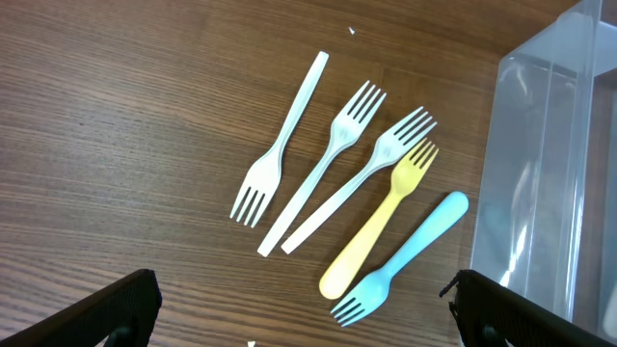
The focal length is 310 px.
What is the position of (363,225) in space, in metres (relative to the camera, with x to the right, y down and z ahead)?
(0.047, 0.043, 0.267)

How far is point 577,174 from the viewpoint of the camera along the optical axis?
20.3 cm

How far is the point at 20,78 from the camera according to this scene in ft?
0.78

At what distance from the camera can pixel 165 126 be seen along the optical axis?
0.820ft

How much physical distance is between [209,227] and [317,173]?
0.318ft

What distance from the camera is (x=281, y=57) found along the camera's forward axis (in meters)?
0.28

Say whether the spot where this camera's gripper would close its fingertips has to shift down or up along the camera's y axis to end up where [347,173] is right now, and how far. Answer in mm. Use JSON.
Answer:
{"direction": "up", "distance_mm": 34}

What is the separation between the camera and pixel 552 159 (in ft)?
0.74

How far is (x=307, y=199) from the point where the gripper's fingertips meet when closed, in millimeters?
165

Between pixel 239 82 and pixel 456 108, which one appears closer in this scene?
pixel 239 82

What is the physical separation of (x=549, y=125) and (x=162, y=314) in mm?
325

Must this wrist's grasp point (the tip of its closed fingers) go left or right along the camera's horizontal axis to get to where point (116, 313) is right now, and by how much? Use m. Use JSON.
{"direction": "left", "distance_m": 0.046}

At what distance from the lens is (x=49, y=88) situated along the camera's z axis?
239 mm

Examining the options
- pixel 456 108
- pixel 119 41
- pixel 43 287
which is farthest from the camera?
pixel 456 108

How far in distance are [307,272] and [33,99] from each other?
0.819 ft

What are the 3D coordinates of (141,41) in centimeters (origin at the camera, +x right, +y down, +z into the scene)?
(-13.8, -10.9, 25.6)

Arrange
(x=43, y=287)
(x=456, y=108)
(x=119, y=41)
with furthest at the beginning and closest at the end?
(x=456, y=108) → (x=119, y=41) → (x=43, y=287)

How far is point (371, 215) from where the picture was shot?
270mm

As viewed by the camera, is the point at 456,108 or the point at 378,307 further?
the point at 456,108

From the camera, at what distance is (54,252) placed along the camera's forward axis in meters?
0.22

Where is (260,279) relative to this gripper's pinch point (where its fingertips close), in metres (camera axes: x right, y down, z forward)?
(-0.037, 0.049, 0.152)

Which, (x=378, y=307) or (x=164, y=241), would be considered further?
(x=378, y=307)

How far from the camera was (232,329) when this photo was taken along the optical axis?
239 mm

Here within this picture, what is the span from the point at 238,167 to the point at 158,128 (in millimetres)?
70

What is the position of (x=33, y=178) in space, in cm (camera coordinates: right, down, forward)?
(-20.3, 0.3, 22.8)

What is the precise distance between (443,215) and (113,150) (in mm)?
278

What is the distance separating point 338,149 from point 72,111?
0.21 metres
